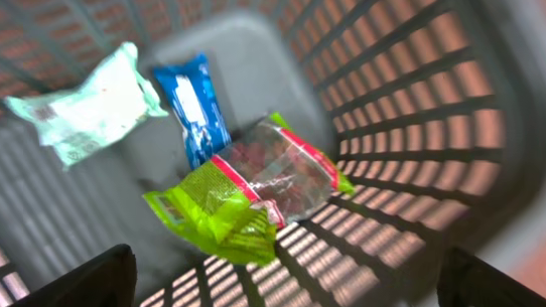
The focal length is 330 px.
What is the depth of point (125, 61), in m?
0.321
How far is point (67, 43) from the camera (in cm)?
28.1
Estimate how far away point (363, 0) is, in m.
0.265
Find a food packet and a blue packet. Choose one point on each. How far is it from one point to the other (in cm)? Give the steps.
Food packet: pixel (83, 117), depth ≈ 31.1 cm
Blue packet: pixel (183, 80), depth ≈ 33.9 cm
Difference in the image plane ≈ 9.8 cm
Depth difference = 33.9 − 31.1 = 2.8 cm
Total distance = √(difference in the image plane² + depth difference²) = √(9.8² + 2.8²) = 10.2 cm
